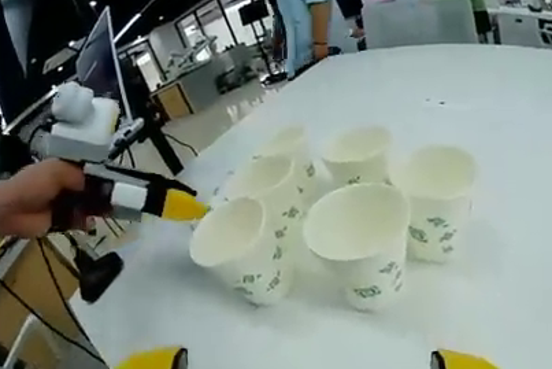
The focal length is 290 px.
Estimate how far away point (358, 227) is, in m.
0.198
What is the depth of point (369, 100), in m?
0.559
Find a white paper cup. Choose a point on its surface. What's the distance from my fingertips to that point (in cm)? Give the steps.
Where the fingertips would meet: pixel (331, 331), depth ≈ 12.8 cm
White paper cup: pixel (355, 225), depth ≈ 19.9 cm
Forward = object depth − fingertip depth = 19.9 − 12.8 = 7.1 cm
Right of the fingertips ≈ 2.2 cm
Down from the fingertips ≈ -4.8 cm
Distance = √(forward² + right² + down²) = √(7.1² + 2.2² + (-4.8)²) = 8.8 cm
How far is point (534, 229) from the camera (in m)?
0.214
